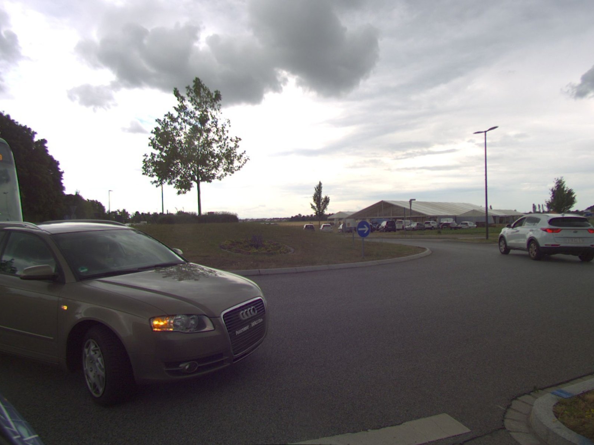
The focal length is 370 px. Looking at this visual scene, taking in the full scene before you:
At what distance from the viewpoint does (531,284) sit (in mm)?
7934

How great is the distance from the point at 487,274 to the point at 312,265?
463 centimetres

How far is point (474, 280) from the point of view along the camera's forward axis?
858cm

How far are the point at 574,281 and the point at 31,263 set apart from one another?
1023cm

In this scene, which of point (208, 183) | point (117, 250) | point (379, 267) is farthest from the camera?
point (208, 183)

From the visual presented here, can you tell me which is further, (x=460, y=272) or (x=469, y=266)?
(x=469, y=266)

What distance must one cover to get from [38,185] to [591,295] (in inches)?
2130

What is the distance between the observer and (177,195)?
1836 centimetres

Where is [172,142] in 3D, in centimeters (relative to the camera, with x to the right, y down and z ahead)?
(-641, -403, 1906)

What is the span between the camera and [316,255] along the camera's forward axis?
41.9ft

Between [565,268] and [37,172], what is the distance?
51.5m

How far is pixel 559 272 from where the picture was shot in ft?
32.6

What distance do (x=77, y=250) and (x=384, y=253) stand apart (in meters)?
11.7

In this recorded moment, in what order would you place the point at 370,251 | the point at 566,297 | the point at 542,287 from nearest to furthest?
the point at 566,297
the point at 542,287
the point at 370,251

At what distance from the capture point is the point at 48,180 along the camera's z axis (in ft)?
153

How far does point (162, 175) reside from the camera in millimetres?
21183

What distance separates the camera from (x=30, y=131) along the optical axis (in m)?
43.6

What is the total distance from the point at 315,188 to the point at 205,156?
20.3 meters

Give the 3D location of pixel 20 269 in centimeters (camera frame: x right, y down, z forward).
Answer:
(-287, 47, 382)

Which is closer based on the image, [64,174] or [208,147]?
[208,147]

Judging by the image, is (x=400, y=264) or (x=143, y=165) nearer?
(x=400, y=264)

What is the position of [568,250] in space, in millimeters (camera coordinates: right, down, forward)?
(8648, 857, 11868)

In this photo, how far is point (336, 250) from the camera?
14.0 meters
